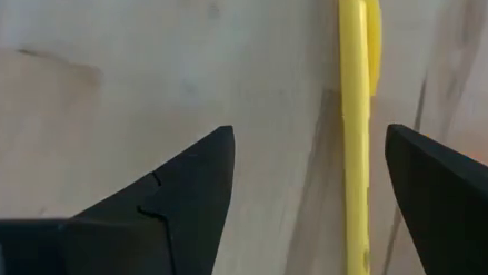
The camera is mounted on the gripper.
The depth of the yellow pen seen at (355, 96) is 6 in.
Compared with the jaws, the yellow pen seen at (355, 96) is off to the right.
